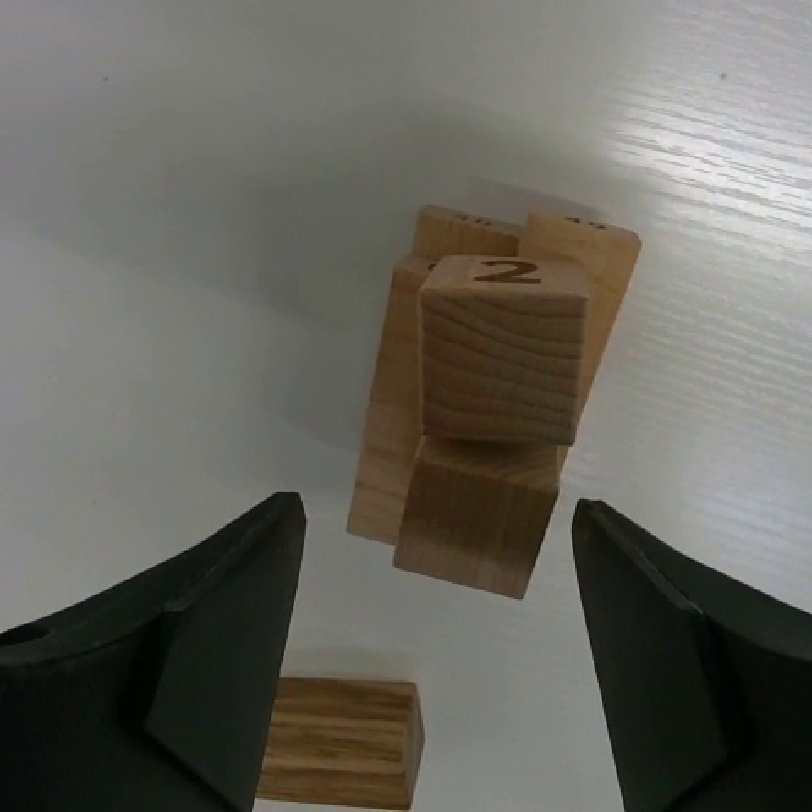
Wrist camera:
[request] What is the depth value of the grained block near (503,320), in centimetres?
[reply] 11.9 cm
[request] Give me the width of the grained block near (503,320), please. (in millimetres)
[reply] 29 mm
